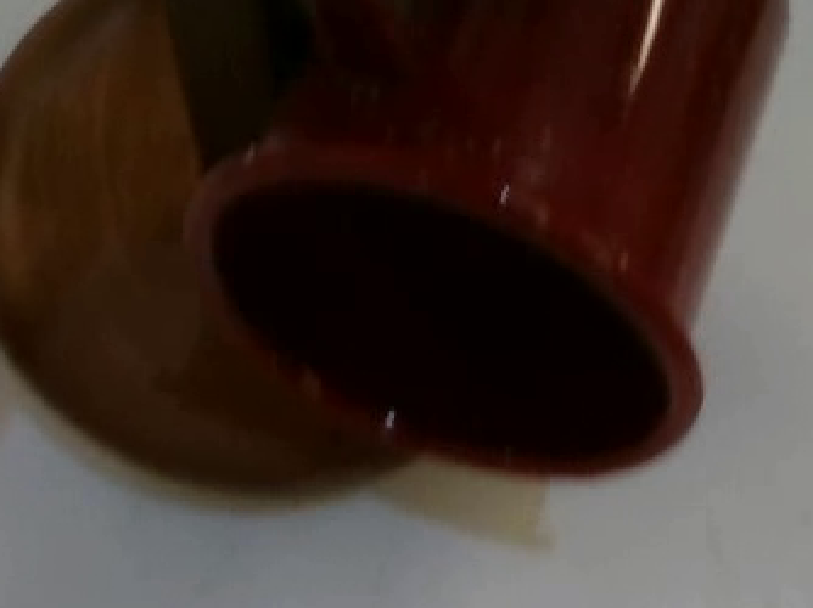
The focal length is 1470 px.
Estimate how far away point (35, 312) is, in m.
0.36
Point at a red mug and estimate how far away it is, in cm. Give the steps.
Location: (544, 93)
Edges: (287, 91), (731, 192)
Size in pixels = √((731 - 287)² + (192 - 91)²) = 455 px
Real size ≈ 8.1 cm
Depth = focal length · real size / size in pixels = 1470 · 8.1 / 455 = 26.2 cm
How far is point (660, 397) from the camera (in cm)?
27.0
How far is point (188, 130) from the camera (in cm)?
37.7
